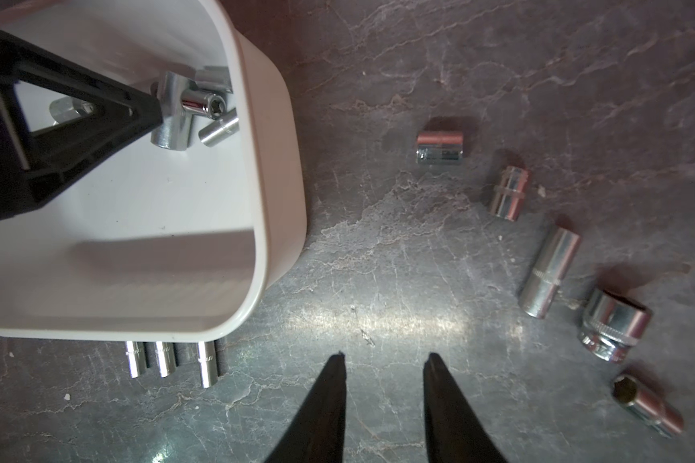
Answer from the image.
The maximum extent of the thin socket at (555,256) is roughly 5 centimeters.
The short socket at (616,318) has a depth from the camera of 13 centimeters.
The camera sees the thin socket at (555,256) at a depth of 14 centimeters.
